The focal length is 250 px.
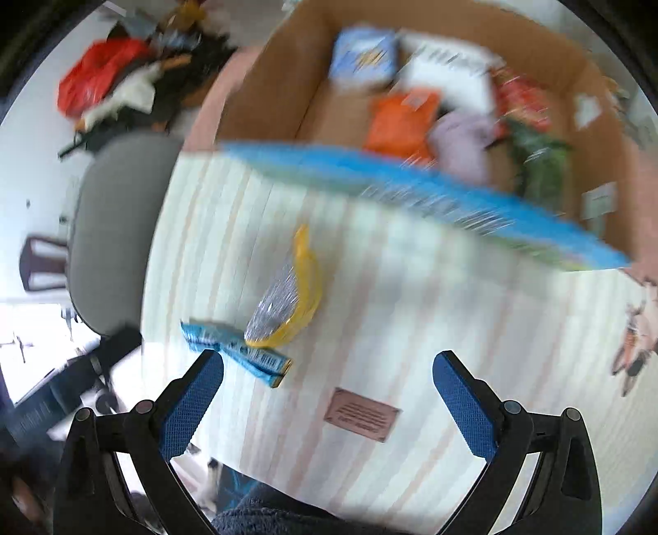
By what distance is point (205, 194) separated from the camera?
322mm

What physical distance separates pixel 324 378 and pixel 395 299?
11.7 cm

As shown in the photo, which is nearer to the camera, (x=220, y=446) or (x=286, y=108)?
(x=286, y=108)

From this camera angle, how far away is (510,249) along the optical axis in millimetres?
211

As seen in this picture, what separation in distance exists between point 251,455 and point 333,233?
335 mm

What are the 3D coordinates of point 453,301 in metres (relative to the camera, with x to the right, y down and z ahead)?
(0.126, 0.021, 0.230)

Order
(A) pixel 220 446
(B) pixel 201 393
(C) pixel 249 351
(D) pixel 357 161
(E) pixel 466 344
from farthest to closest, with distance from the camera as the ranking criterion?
(A) pixel 220 446, (C) pixel 249 351, (E) pixel 466 344, (D) pixel 357 161, (B) pixel 201 393

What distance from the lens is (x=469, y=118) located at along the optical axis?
0.185 meters

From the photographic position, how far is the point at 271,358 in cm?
27.5

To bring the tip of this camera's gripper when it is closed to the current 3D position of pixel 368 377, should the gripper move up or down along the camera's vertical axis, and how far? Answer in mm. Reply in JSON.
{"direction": "down", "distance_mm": 68}

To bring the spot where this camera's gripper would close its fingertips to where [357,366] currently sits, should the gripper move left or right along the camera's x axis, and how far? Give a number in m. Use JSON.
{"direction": "right", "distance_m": 0.032}

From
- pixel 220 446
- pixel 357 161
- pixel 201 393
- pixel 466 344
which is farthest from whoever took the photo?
pixel 220 446

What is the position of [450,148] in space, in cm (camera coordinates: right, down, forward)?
(11.3, -11.9, 18.9)

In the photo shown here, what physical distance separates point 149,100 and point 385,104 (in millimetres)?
1512

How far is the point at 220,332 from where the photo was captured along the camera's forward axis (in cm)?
29.3

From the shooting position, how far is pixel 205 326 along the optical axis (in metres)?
0.310

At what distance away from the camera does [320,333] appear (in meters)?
0.269

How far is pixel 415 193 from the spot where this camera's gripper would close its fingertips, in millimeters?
117

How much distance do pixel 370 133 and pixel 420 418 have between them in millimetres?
300

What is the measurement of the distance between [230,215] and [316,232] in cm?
12.4

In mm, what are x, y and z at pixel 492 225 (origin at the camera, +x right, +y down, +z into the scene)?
(127, -41, 161)

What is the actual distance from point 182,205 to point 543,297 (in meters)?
0.494

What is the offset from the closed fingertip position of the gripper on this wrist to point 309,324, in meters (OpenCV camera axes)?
(-0.020, 0.012, 0.144)

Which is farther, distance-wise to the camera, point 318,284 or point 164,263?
point 164,263

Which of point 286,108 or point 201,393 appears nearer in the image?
point 201,393

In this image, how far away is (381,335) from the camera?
25.1cm

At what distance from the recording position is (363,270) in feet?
0.843
